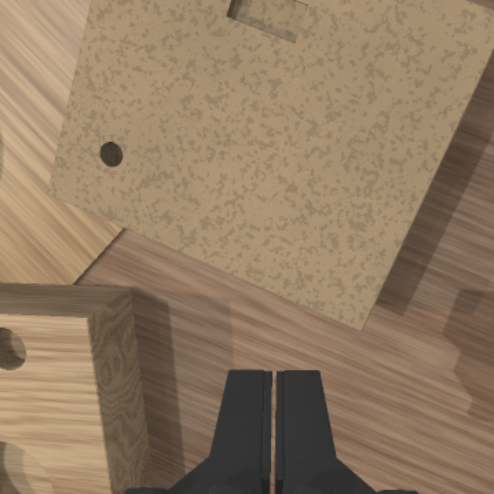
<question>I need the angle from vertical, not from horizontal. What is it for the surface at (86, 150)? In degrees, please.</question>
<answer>approximately 90°</answer>
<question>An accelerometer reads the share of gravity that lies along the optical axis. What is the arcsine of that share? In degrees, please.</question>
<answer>approximately 67°</answer>
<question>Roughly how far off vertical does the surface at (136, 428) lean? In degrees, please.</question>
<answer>approximately 0°</answer>
